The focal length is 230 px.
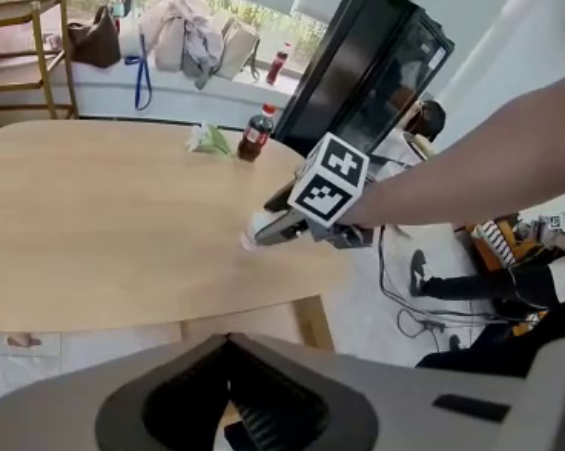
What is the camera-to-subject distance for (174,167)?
46.7 centimetres

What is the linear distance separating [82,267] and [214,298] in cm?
22.3

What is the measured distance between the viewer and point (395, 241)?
1609 millimetres

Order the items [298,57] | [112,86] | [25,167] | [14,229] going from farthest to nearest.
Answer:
[298,57]
[112,86]
[25,167]
[14,229]

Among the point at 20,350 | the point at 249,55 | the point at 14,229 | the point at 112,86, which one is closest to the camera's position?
the point at 14,229

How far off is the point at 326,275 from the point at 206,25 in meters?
1.094

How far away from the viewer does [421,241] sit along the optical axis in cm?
181.3

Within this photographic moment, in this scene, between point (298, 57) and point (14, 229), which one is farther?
point (298, 57)

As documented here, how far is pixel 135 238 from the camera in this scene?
343 mm

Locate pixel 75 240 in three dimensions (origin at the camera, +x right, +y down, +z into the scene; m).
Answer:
(-0.334, 0.028, 0.282)

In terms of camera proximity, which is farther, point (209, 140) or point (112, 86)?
point (112, 86)

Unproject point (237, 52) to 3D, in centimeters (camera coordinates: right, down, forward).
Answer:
(-17.0, -80.1, 90.2)

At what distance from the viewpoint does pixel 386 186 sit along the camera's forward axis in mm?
302

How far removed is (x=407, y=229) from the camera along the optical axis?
163.1 cm

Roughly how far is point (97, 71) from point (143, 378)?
1.195 m

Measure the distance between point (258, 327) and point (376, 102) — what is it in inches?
39.96

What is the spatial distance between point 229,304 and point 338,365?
0.324 meters

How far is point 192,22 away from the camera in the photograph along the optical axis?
72.0 cm

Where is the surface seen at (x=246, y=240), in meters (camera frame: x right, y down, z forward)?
(-0.070, 0.029, 0.452)

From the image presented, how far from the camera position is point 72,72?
0.608 meters

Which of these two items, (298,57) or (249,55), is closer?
(249,55)

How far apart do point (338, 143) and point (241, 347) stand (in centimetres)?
26.6

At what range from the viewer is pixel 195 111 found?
107.5cm
